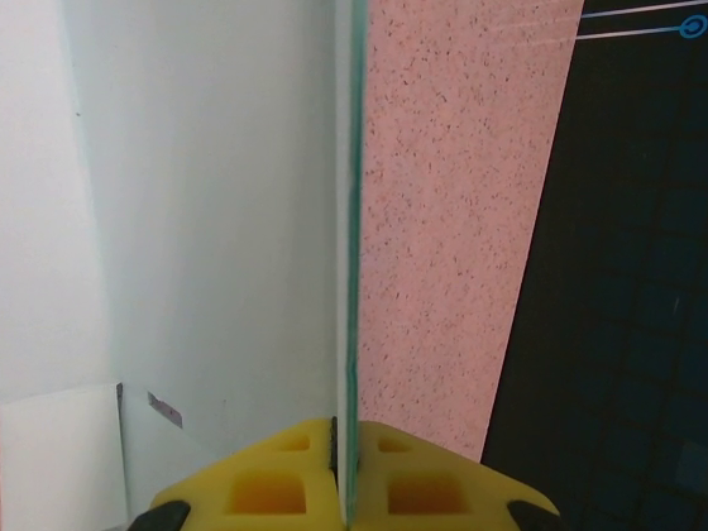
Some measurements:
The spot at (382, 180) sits twenty-eight centimetres from the camera.
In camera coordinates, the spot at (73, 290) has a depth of seventeen centimetres.
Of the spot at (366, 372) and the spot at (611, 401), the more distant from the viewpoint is the spot at (611, 401).
